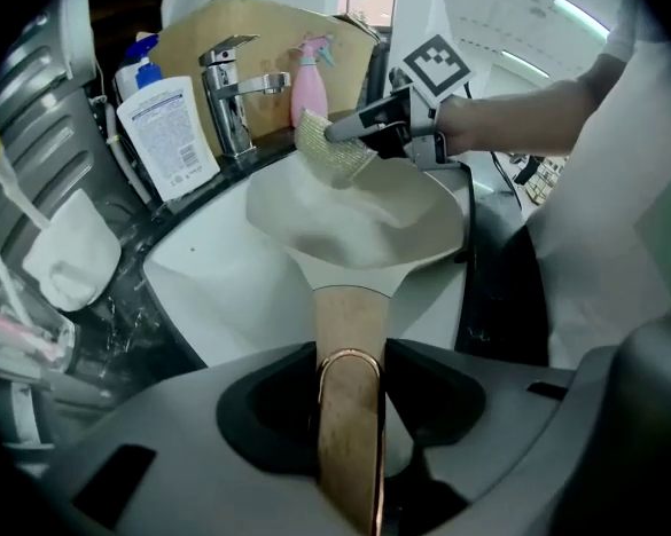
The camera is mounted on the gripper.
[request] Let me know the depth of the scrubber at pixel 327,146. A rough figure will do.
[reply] about 22 centimeters
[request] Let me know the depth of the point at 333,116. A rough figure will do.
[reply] about 41 centimeters
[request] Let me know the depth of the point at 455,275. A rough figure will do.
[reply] about 17 centimeters
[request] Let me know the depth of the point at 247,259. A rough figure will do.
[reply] about 21 centimeters
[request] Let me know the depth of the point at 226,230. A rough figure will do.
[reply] about 22 centimeters
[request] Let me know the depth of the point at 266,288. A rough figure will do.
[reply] about 19 centimeters
